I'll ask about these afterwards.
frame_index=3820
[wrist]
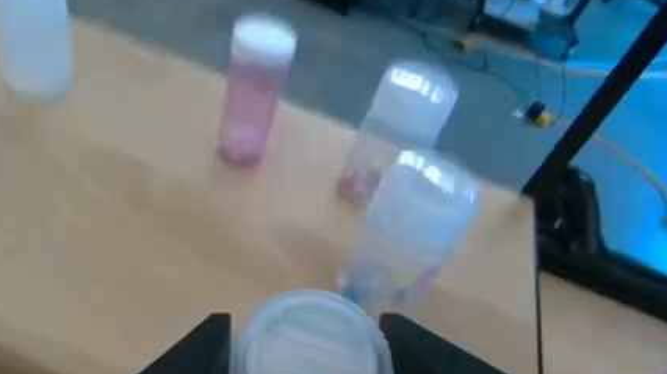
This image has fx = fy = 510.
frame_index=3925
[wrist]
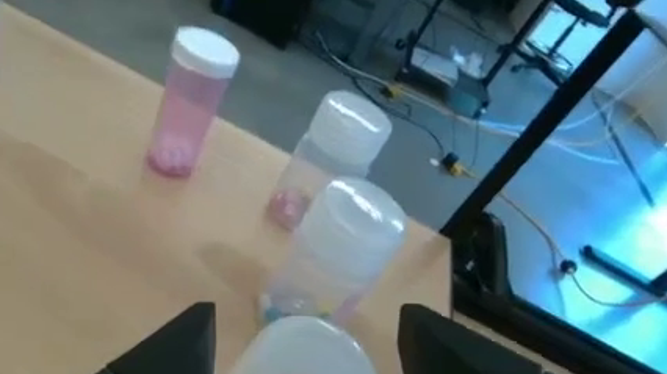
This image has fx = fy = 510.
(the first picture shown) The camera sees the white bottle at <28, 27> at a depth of 228 mm.
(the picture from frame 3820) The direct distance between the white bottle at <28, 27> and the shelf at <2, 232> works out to 99 mm.
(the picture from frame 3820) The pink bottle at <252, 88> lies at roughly 228 mm from the camera.
